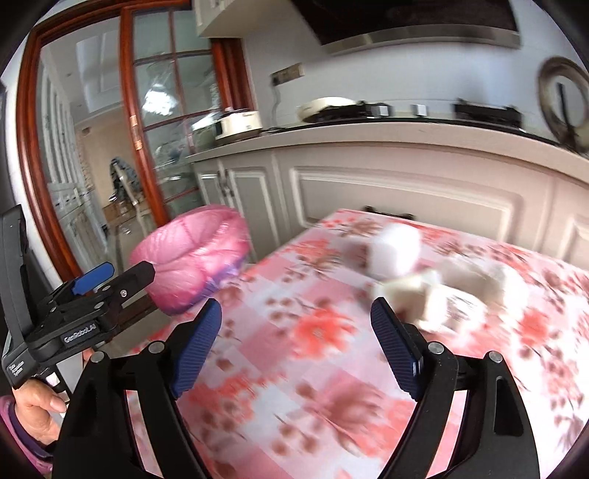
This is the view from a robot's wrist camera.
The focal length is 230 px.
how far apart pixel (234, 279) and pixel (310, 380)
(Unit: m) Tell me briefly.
The real-world distance between pixel (234, 279) and pixel (310, 380) is approximately 0.226 meters.
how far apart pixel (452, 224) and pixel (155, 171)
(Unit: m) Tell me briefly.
The real-world distance between pixel (452, 224) and pixel (155, 171) is approximately 1.506 meters.
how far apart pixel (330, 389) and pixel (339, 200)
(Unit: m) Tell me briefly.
The real-world distance between pixel (330, 389) and pixel (339, 200) is approximately 0.491 meters.
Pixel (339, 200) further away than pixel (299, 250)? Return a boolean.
True
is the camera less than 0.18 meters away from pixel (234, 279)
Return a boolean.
False
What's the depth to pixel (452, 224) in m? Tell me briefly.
The range from the camera to pixel (452, 224) is 0.395 meters.
